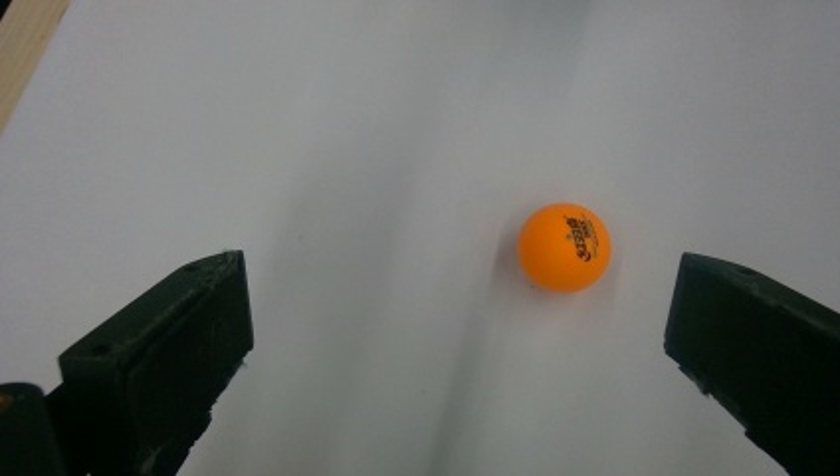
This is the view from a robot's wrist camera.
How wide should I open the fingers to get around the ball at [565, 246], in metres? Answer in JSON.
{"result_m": 0.038}
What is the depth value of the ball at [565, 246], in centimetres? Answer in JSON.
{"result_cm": 17.7}
